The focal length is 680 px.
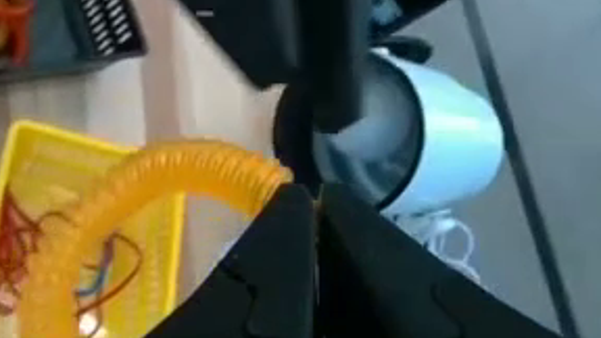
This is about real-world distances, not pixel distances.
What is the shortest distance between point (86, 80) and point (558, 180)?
2.18 metres

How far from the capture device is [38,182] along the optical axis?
0.43 metres

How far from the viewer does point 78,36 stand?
19.17 inches

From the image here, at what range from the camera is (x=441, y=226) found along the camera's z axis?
18.57 inches

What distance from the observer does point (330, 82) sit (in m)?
0.17

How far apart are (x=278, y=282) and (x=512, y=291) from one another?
6.970 feet

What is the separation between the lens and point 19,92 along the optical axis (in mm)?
451

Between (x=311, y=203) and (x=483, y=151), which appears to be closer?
(x=311, y=203)

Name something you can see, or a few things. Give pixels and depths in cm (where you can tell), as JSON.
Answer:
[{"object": "orange-yellow coiled band", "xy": [174, 180]}, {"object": "yellow tray", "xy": [42, 142], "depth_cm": 40.2}]

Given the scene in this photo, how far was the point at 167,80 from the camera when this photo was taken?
524 millimetres

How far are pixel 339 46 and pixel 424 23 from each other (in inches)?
86.55

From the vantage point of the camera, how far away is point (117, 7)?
0.47 m

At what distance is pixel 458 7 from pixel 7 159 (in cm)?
224.8

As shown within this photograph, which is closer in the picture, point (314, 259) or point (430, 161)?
point (314, 259)

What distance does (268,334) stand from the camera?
6.2 centimetres

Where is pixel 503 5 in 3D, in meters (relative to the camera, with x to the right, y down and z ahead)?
(0.767, -0.624, 2.585)

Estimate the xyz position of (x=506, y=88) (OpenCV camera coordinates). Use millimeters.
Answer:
(711, -285, 2411)

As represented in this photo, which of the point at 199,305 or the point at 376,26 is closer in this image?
the point at 199,305
